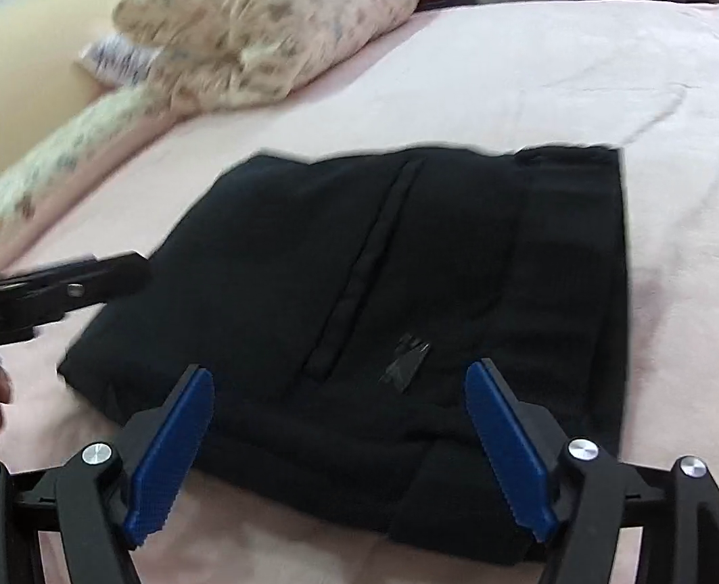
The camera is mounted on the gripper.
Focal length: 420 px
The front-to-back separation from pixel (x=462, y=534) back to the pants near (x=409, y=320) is 6.3 centimeters.
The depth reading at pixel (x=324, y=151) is 45.2 centimeters.
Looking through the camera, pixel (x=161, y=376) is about 20.2 centimeters away.
